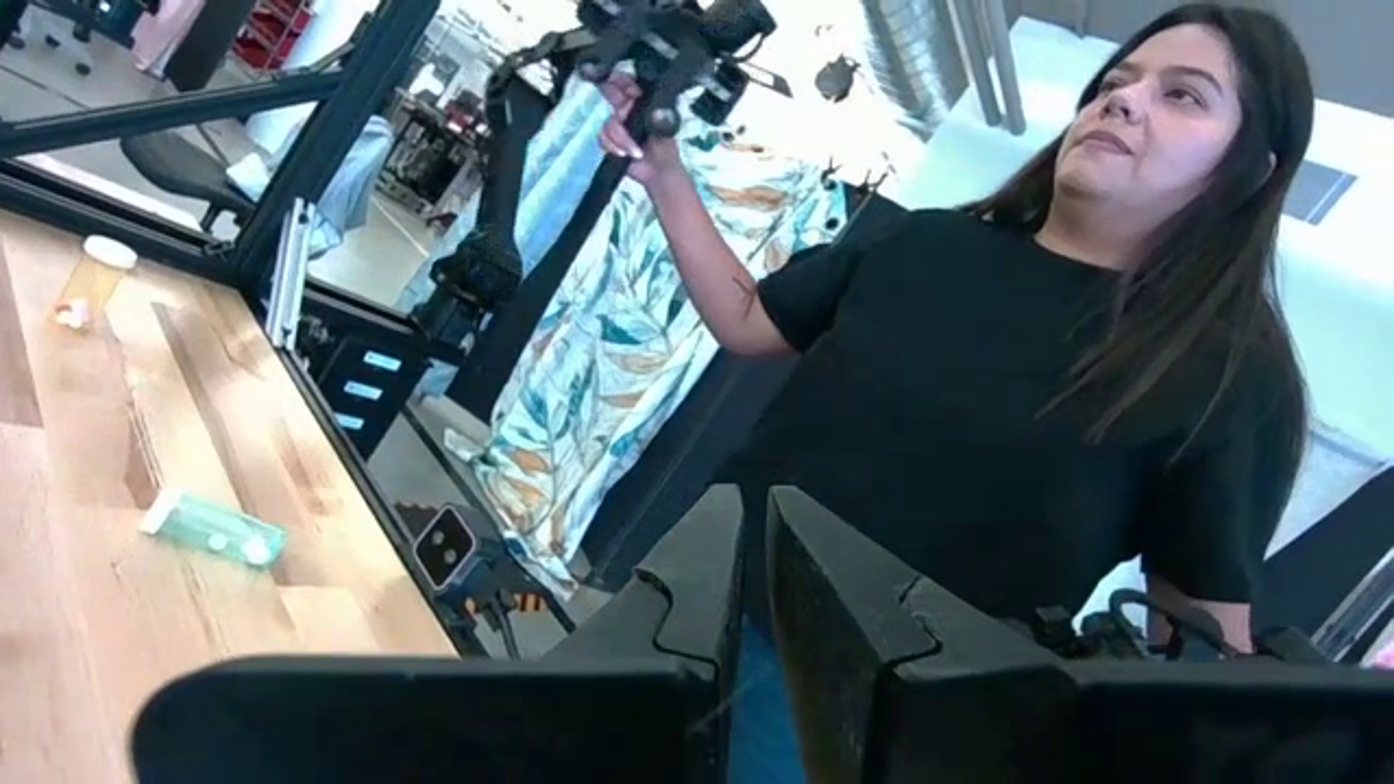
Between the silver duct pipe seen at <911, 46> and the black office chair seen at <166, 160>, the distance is 2.674m.
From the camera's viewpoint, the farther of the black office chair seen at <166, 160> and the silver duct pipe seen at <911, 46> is the silver duct pipe.
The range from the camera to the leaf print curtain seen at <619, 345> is 2.747m.
